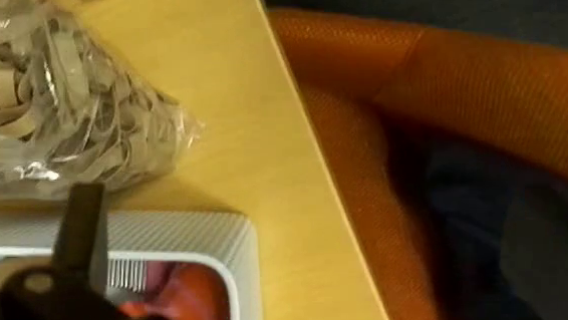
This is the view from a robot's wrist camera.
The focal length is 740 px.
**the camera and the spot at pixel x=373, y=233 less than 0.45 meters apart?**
no

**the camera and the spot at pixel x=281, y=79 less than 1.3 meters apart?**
yes

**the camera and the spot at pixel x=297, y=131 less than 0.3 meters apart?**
no

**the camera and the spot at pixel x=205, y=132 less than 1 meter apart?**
yes

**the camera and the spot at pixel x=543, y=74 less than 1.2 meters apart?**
yes

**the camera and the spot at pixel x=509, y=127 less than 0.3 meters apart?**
no

